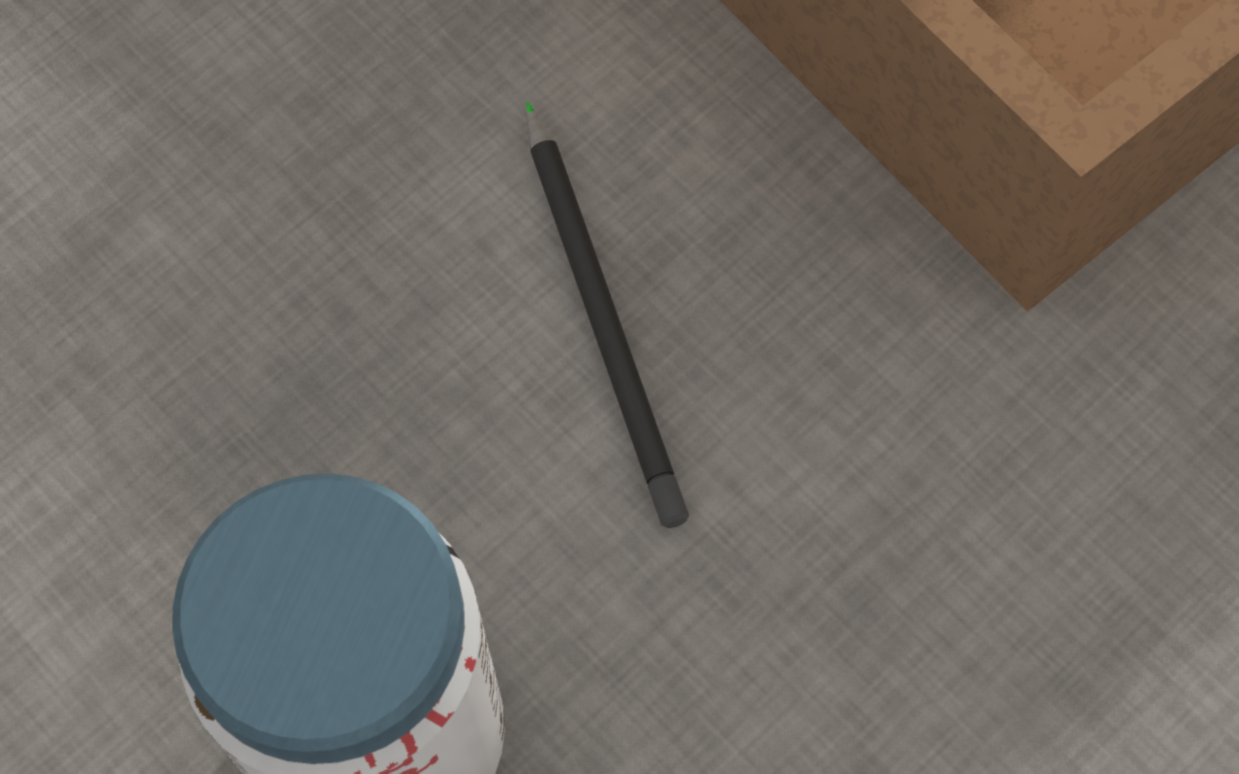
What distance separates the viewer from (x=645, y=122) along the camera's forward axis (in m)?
0.58

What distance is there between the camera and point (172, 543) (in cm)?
53.7

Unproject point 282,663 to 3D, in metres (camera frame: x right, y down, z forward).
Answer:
(-0.065, 0.054, 0.413)

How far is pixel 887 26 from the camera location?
20.56 inches

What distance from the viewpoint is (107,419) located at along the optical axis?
21.67 inches

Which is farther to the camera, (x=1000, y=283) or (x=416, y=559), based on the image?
(x=1000, y=283)

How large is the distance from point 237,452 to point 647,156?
0.14m

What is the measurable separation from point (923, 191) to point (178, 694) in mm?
231

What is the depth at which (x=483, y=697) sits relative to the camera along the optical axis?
1.496 feet

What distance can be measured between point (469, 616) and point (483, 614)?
0.09m

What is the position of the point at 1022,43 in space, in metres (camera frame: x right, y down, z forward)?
(0.111, -0.095, 0.586)

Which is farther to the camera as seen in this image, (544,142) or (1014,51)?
(544,142)

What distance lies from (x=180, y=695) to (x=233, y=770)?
0.93 inches

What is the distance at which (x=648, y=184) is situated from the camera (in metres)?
0.57

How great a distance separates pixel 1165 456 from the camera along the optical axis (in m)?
0.54

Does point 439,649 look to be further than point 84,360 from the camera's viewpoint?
No

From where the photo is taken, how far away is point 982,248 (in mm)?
557
